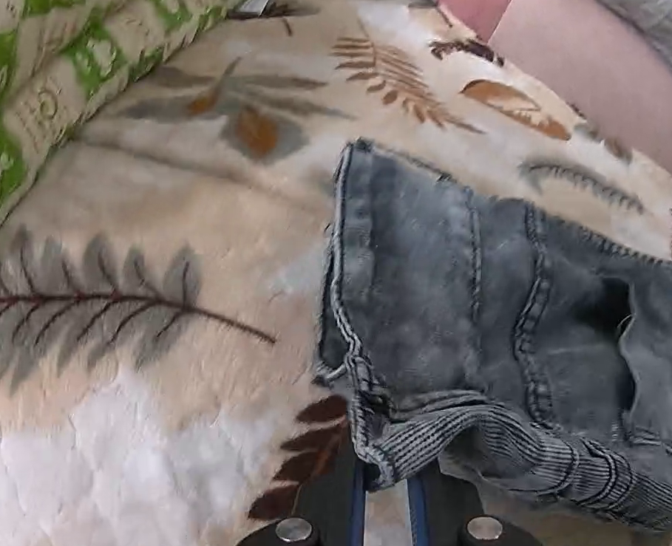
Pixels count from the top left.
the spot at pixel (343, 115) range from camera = 324 millimetres
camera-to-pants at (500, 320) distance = 195 millimetres
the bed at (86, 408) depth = 145 millimetres
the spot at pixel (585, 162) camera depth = 483 millimetres
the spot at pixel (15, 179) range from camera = 168 millimetres
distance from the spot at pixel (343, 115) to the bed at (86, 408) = 262 millimetres
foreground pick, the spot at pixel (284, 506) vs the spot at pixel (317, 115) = the spot at pixel (284, 506)
